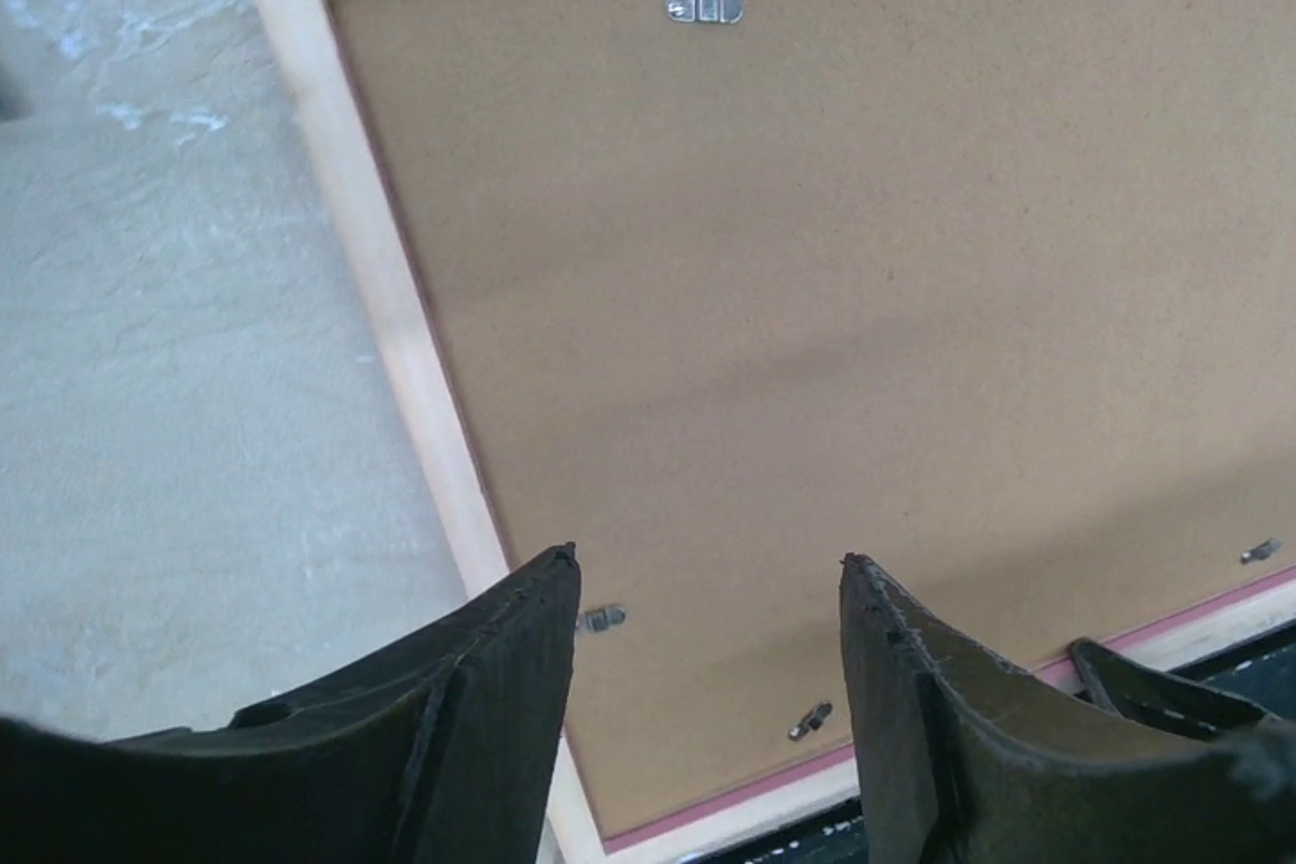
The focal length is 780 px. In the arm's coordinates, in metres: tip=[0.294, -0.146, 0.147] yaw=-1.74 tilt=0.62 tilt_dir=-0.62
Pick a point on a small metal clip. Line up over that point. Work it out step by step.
Small metal clip: at (821, 710)
Spot straight below the gripper: (616, 412)
Error right in the picture: about 0.084 m
Error up in the picture: about -0.142 m
Picture right, in the arm's axes = (cos(yaw), sin(yaw)) = (cos(-1.74), sin(-1.74)) = (-0.168, -0.986)
Picture up, in the arm's axes = (-sin(yaw), cos(yaw)) = (0.986, -0.168)
Move = error right * picture right + error up * picture up = 0.084 * (-0.168, -0.986) + (-0.142) * (0.986, -0.168) = (-0.154, -0.059) m
New position = tip + move = (0.294, -0.146) + (-0.154, -0.059) = (0.140, -0.205) m
Length of the move = sqrt((-0.154)^2 + (-0.059)^2) = 0.165 m
Lined up to begin with (within 0.02 m)? 0.165 >= 0.02, so no
